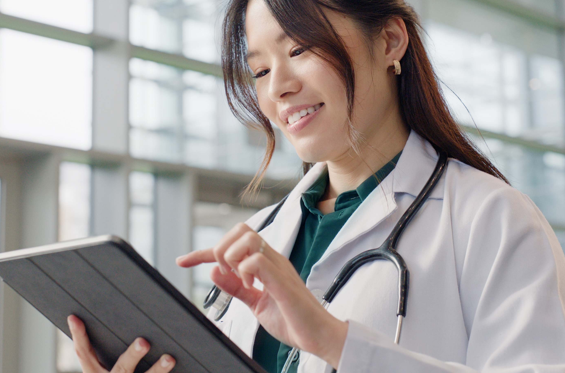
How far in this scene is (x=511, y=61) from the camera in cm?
599

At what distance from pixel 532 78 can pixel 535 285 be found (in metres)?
5.59

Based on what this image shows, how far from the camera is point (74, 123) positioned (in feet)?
12.5

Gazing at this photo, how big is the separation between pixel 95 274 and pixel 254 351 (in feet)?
1.29

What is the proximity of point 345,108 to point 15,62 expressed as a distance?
9.39ft

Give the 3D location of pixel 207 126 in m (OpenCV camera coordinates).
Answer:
(-0.42, -0.34, 4.24)

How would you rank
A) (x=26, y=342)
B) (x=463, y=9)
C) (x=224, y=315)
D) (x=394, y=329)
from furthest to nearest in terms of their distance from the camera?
1. (x=463, y=9)
2. (x=26, y=342)
3. (x=224, y=315)
4. (x=394, y=329)

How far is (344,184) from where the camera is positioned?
131cm

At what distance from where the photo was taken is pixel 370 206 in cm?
119

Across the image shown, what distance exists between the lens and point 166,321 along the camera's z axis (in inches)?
34.4

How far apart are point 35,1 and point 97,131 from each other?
717 millimetres

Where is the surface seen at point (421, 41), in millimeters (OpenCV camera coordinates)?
(235, -247, 1277)

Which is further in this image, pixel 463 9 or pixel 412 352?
pixel 463 9

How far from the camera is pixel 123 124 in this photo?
3.78 meters

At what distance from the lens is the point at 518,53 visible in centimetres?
604

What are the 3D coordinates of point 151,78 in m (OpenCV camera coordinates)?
(-0.72, -0.59, 4.10)

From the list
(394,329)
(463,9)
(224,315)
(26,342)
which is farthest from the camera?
(463,9)

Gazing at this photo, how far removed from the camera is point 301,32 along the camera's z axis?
1.11 meters

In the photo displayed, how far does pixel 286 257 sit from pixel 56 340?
104 inches

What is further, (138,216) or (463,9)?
(463,9)

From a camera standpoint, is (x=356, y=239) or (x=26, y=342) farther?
(x=26, y=342)

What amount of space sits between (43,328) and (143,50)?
1.49 m

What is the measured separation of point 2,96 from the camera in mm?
3536
